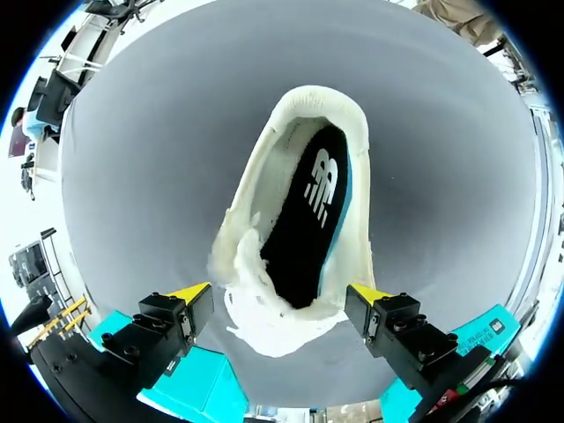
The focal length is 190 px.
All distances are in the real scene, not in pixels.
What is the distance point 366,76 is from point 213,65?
187 mm

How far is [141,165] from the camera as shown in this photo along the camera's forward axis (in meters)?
0.208

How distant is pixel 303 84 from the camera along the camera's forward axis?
165mm

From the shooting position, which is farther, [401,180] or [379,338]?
[401,180]

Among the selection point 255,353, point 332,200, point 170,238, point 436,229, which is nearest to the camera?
point 332,200

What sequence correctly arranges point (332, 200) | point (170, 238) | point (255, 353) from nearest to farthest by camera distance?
point (332, 200) → point (170, 238) → point (255, 353)

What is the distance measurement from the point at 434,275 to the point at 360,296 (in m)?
0.219

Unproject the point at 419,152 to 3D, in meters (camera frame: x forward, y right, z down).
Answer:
(0.165, 0.164, -0.075)

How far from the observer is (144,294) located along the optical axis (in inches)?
10.49

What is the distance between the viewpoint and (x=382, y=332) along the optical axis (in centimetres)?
6.0

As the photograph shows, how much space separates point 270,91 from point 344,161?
12.3cm

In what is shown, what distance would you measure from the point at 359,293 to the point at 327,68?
0.725ft

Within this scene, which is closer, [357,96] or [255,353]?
[357,96]

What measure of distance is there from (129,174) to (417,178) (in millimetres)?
396

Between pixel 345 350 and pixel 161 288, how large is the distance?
0.328 meters

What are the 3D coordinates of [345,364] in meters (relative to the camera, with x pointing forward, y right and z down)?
(0.250, 0.120, 0.276)

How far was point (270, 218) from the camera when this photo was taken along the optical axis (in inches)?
6.56

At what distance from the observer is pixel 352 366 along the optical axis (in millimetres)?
250

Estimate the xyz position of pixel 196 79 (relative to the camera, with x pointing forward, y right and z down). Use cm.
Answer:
(17.4, -10.7, -17.5)

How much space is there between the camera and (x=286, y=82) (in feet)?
0.547

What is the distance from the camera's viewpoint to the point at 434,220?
0.179 meters

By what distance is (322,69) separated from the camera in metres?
0.158

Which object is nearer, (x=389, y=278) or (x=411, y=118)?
(x=411, y=118)
